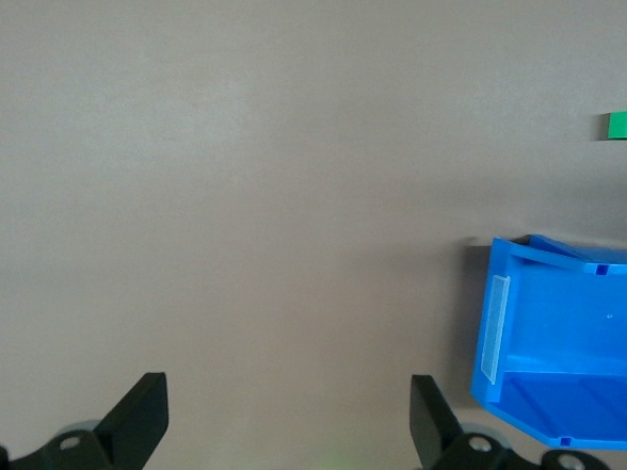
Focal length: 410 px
**From the empty blue bin at 568,305, how far is the surface at 590,81?**
Around 0.32 m

**From where this photo was taken, how far away is the empty blue bin at 568,305?**
Around 0.61 m

**Tell me the distance from the camera to the surface at 590,81.**
Around 0.55 m

**what depth is the surface at 503,321 at**
Around 0.54 m

**Can you tell how far the surface at 59,129 is from the camera?**
Around 0.58 m

**is the surface at 324,427 more distant from the lens than the surface at 596,2**
Yes

